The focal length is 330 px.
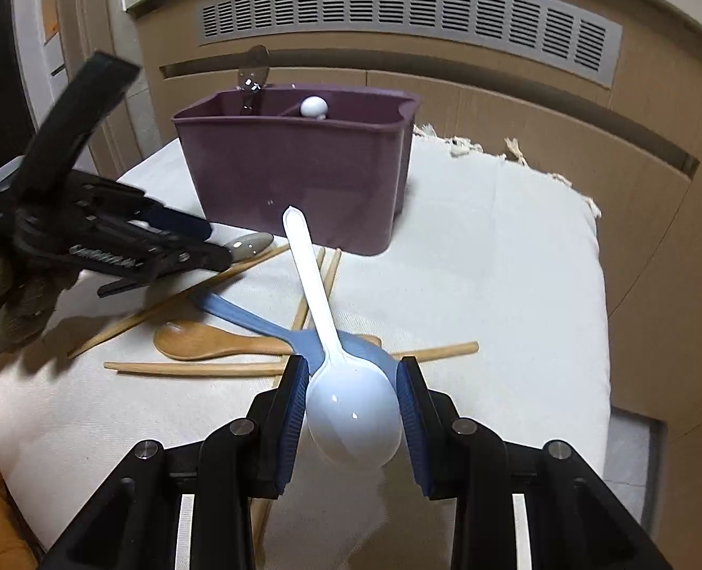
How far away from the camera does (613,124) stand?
244 millimetres

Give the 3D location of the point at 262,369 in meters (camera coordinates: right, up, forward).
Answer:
(-0.051, -0.048, 0.178)

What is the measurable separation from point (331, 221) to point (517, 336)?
6.00 inches

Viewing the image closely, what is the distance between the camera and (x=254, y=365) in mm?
180

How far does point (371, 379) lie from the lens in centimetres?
12.0

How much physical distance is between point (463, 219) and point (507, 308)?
100 millimetres

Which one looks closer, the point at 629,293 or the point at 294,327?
the point at 294,327

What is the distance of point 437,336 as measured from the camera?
197 millimetres

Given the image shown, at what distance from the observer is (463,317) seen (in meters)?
0.207

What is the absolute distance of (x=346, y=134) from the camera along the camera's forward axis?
0.178 metres

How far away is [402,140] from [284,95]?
5.12 inches

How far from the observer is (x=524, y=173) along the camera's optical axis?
32.2 cm

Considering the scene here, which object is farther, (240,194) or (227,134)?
(240,194)

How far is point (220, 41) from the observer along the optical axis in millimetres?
376

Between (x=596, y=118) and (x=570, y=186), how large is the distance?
0.303 feet

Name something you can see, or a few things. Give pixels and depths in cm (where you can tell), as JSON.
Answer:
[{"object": "wooden spoon", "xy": [206, 341], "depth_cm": 18.7}, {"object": "cloth", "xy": [487, 265], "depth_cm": 23.8}, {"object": "purple divided caddy", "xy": [301, 169], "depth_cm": 20.7}, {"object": "grey clear-bowled spoon", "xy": [251, 245]}, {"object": "blue spoon", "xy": [259, 323], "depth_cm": 19.7}, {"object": "white plastic spoon", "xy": [349, 413], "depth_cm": 11.3}]

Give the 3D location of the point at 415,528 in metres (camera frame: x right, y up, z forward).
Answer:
(0.030, -0.117, 0.122)
